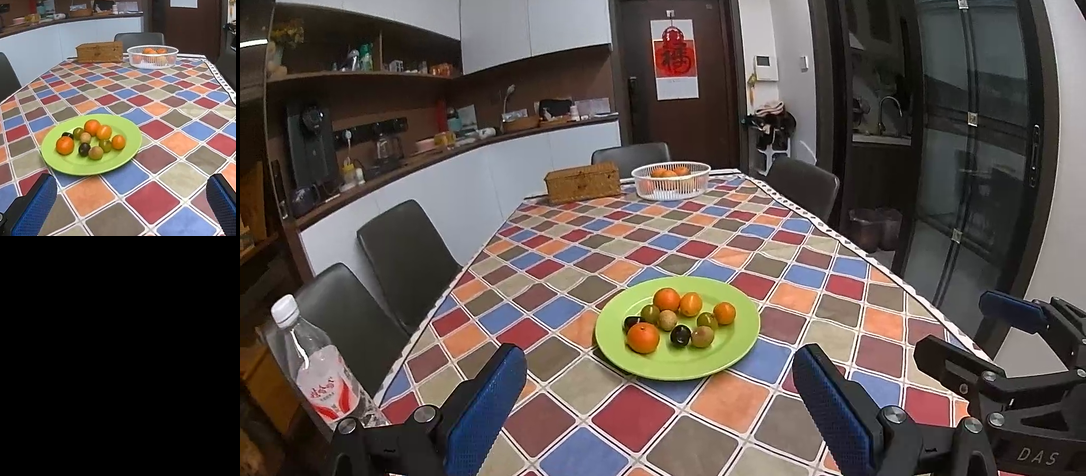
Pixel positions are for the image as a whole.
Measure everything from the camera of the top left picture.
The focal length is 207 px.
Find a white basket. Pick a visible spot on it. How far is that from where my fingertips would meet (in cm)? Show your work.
Where the fingertips would meet: pixel (133, 172), depth: about 12.9 cm
White basket: pixel (153, 57), depth: about 92.0 cm
Ahead = object depth - fingertip depth = 92.0 - 12.9 = 79.1 cm
Right of the fingertips: about 9.8 cm
Down from the fingertips: about -30.6 cm
Straight-line distance = sqrt(ahead^2 + right^2 + down^2) = sqrt(79.1^2 + 9.8^2 + (-30.6)^2) = 85.4 cm
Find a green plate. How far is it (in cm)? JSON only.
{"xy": [125, 157], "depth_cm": 38.7}
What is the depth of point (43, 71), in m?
1.79
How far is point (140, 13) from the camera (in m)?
2.02
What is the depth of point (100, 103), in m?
0.65
